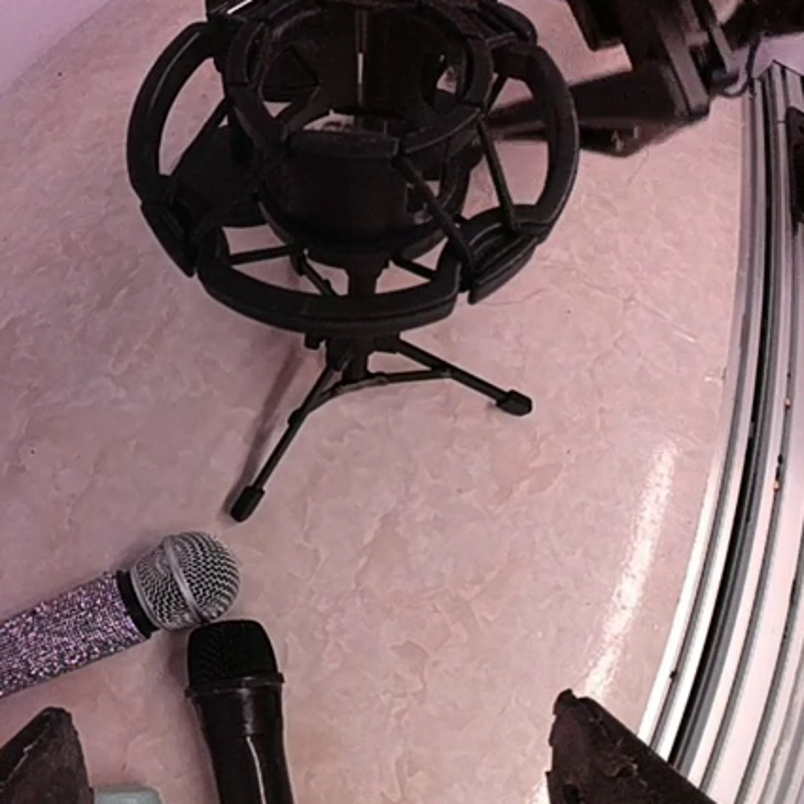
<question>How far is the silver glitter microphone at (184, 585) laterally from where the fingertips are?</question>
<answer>left: 6.2 cm</answer>
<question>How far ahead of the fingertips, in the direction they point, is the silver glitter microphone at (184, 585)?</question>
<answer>18.6 cm</answer>
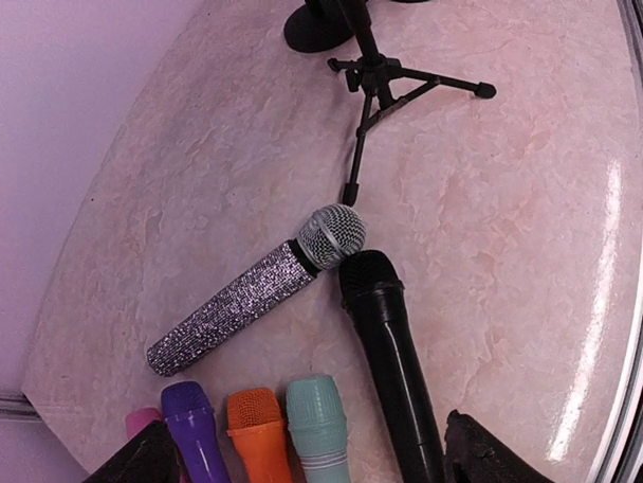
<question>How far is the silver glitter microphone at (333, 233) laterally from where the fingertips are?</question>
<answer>right: 2.1 cm</answer>
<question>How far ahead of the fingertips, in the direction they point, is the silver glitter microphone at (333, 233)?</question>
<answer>20.4 cm</answer>
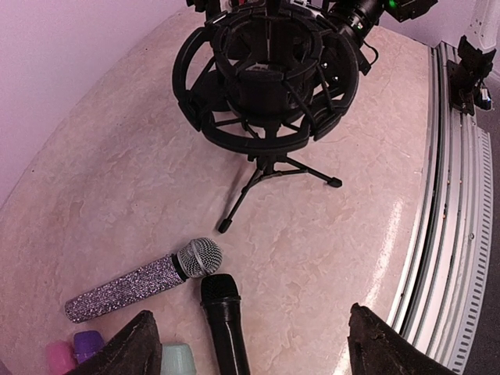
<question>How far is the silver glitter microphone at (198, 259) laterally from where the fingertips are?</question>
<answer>left: 6.2 cm</answer>
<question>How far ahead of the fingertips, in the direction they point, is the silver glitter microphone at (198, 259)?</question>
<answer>18.6 cm</answer>
